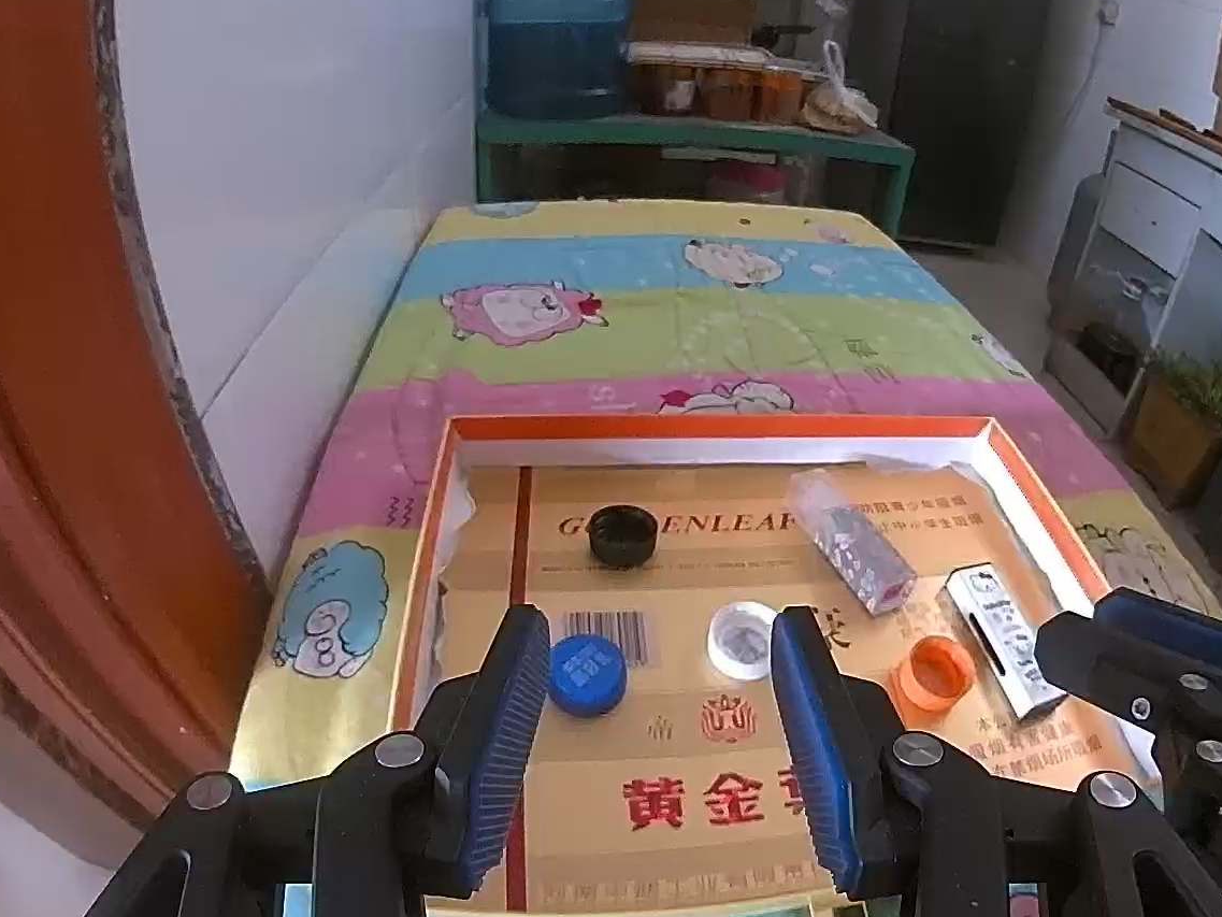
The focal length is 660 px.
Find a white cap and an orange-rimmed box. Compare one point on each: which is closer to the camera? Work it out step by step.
White cap: pixel (743, 640), depth ~ 24.7 cm
Orange-rimmed box: pixel (721, 427), depth ~ 33.4 cm
Compare the depths: 24.7 < 33.4
Closer to the camera: white cap
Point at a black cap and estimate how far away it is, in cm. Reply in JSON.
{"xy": [624, 538], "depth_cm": 28.6}
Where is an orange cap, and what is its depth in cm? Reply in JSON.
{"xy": [936, 672], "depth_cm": 24.9}
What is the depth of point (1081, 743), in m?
0.223
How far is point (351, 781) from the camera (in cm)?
6.8
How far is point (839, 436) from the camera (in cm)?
34.7
